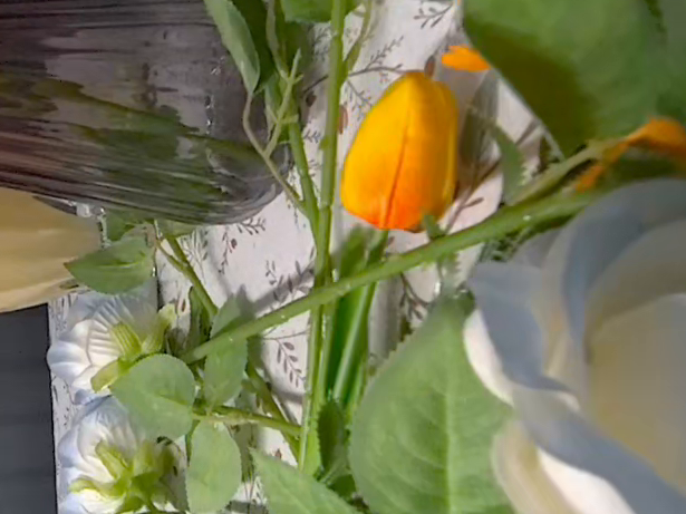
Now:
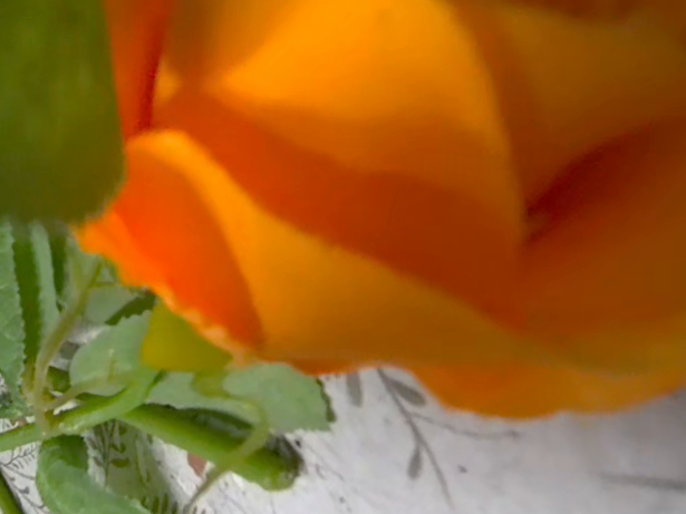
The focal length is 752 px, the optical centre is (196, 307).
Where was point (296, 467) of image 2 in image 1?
out of view
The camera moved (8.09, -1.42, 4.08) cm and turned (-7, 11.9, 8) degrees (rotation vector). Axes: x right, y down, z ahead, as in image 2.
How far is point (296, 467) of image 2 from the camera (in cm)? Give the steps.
In image 1: out of view, so can't triangulate
Depth by eye: about 13.5 cm
